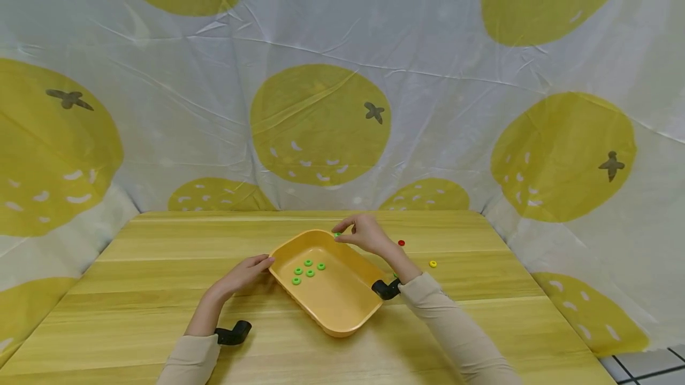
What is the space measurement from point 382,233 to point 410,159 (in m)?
0.294

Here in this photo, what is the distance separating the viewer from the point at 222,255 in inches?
23.36

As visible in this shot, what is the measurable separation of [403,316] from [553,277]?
1.249 ft

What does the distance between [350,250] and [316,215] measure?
0.196 meters

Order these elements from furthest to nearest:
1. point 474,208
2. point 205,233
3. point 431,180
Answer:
1. point 474,208
2. point 431,180
3. point 205,233

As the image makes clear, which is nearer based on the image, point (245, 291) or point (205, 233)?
point (245, 291)

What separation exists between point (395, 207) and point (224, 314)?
0.530m

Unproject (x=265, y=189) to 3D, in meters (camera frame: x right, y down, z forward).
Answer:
(-0.229, -0.011, 0.682)

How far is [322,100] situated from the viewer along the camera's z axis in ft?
1.762

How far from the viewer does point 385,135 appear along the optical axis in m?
0.615

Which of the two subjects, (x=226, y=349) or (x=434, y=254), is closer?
(x=226, y=349)

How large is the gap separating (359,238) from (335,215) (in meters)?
0.267

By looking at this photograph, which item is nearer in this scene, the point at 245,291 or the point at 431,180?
the point at 245,291

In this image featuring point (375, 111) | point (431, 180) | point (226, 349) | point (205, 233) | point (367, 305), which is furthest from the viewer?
point (431, 180)

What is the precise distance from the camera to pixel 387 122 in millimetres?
595

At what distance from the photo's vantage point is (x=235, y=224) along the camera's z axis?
68.2 centimetres

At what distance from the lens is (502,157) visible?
673mm

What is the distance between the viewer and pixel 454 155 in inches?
26.56

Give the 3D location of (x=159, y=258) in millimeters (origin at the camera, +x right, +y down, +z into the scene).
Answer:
(-420, 161, 556)

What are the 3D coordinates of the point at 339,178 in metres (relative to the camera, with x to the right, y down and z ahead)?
(-0.027, -0.042, 0.681)

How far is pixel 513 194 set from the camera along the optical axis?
69.4 cm

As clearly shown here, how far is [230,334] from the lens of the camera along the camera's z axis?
1.347 ft

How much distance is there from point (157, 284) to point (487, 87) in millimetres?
846
